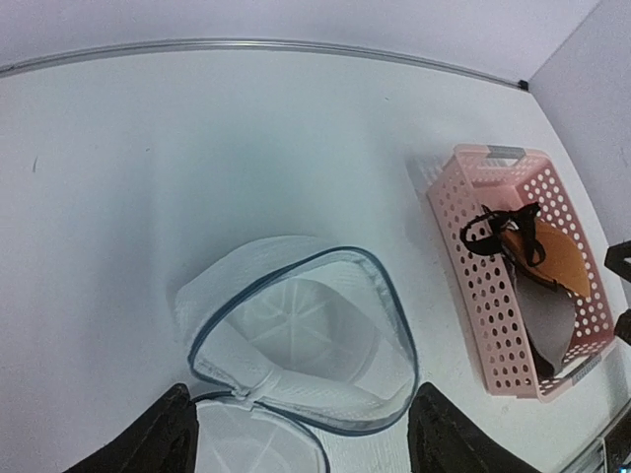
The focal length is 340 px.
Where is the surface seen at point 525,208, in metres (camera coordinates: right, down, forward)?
(0.286, -0.030, 0.379)

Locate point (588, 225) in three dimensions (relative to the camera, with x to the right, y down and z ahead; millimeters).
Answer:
(547, -12, 497)

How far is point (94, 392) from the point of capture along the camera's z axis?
9.13 inches

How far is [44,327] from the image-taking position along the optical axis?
0.24 metres

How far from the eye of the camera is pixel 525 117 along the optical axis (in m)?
0.58

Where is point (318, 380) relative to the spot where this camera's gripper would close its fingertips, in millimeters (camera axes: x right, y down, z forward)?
(9, 58, 139)

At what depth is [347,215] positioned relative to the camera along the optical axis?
1.205 ft

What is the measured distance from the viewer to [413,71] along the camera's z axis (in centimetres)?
52.7

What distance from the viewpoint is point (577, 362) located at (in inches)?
11.51

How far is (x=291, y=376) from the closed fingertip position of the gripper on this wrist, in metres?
0.15

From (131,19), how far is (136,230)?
0.35 m

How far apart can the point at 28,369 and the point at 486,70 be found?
3.066ft

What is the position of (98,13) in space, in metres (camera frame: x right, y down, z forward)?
(-0.317, -0.330, 0.365)

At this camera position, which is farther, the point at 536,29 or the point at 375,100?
the point at 536,29

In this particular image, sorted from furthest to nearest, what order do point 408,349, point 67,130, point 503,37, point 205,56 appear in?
point 503,37
point 205,56
point 67,130
point 408,349

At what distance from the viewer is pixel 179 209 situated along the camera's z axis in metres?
0.32

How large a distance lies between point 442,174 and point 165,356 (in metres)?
0.35

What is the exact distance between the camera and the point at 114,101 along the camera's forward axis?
0.36 m

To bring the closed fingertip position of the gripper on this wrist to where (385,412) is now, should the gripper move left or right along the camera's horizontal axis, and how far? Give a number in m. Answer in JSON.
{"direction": "right", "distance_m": 0.056}

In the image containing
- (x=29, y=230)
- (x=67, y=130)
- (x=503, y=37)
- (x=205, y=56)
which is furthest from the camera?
(x=503, y=37)

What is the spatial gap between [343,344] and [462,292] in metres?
0.16

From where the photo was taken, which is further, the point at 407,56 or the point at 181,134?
the point at 407,56

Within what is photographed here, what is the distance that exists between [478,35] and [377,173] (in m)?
0.44

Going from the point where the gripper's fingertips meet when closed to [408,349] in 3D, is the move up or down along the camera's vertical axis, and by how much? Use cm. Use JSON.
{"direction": "down", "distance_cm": 2.6}

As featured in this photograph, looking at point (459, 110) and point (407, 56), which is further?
point (407, 56)

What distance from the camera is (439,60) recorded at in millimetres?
597

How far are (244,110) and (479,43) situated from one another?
52.6 cm
